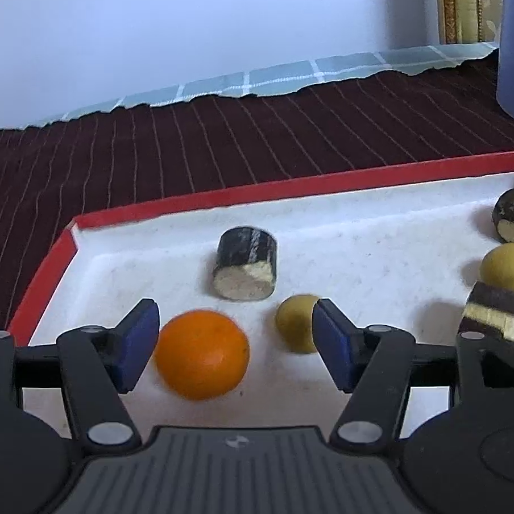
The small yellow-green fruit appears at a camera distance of 0.19 m.
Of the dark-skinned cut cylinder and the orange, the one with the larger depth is the dark-skinned cut cylinder.
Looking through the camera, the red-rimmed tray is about 0.26 m away.
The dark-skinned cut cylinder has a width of 0.03 m.
